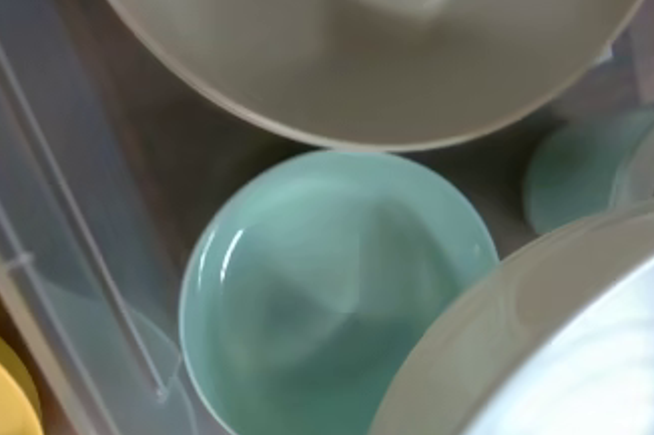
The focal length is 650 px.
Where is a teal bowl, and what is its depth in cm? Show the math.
Location: (344, 249)
Edges: (224, 427), (410, 163)
Span in pixels = √((410 − 224)² + (427 − 163)²) = 323 px
Real span ≈ 12.8 cm
Depth = focal length × real span ÷ span in pixels = 650 × 12.8 ÷ 323 = 25.8 cm
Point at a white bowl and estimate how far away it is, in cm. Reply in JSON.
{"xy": [370, 37], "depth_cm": 24.6}
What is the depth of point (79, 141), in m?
0.25
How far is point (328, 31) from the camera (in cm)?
24.2
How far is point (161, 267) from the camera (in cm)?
27.3
